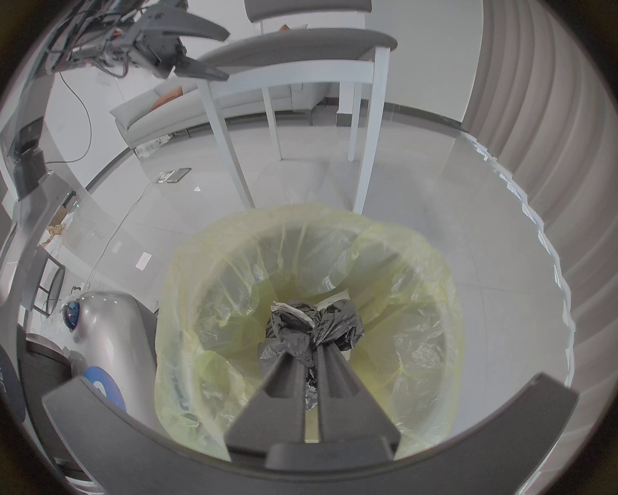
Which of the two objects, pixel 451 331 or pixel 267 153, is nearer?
pixel 451 331

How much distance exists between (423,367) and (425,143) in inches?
49.21

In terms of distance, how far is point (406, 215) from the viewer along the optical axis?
19.40 inches

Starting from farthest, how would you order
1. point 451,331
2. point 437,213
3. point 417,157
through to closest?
1. point 417,157
2. point 437,213
3. point 451,331

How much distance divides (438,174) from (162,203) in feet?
4.420

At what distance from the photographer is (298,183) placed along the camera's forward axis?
24.31 inches

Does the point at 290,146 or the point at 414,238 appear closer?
the point at 414,238

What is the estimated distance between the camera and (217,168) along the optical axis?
0.766 m

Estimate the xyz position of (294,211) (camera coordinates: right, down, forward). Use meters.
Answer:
(-0.015, -0.039, 0.176)

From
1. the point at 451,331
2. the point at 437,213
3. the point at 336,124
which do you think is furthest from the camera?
the point at 336,124

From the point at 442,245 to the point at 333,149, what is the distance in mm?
675

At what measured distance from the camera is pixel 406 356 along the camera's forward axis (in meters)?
0.127

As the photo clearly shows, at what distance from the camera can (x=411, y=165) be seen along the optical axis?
66.5 centimetres

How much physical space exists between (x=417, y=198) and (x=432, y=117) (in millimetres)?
1511

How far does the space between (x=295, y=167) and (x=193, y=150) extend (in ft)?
3.160

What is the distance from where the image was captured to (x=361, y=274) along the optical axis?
6.99 inches

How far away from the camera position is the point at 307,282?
19.1cm

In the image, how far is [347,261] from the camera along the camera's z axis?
17.3 centimetres

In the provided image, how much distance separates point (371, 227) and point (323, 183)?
50.0cm

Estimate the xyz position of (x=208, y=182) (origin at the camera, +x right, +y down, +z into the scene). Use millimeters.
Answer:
(-477, -313, 695)

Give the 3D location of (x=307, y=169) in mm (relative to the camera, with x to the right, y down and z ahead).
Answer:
(-5, -333, 674)

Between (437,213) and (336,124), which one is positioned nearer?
(437,213)

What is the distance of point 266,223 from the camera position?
0.163m
